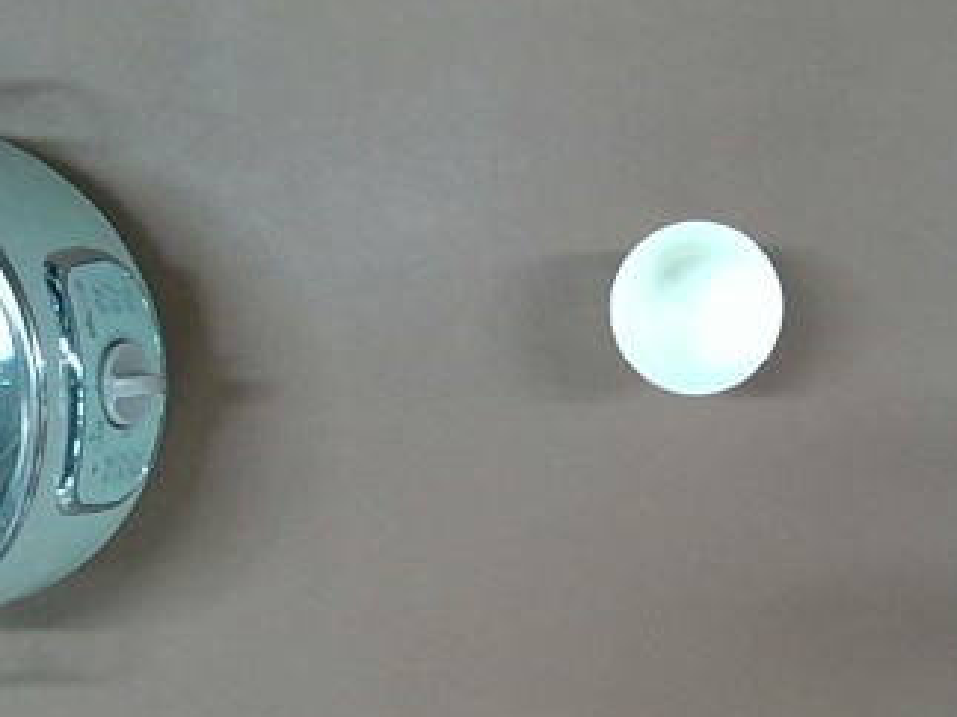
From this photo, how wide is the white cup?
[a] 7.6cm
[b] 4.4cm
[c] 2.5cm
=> a
